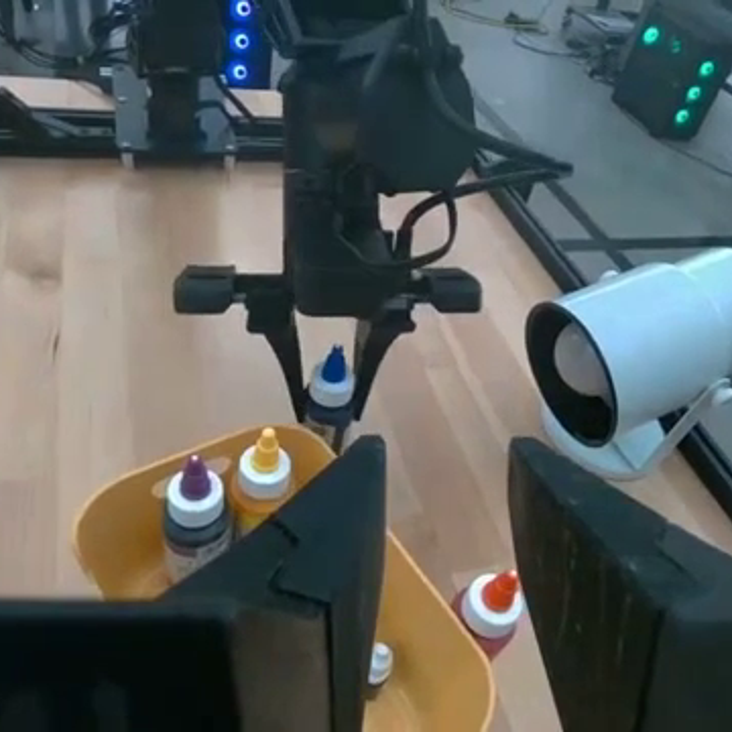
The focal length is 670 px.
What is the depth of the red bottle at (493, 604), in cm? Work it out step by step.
Actual span ≈ 3.0 cm
Edge pixels: (476, 580), (514, 633)
Apparent span = √((514 − 476)² + (633 − 580)²) = 65 px
Depth = focal length × actual span / apparent span = 670 × 3.0 / 65 = 30.9 cm
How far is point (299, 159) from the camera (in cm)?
36.1
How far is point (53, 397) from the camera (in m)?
0.47
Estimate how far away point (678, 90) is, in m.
3.14
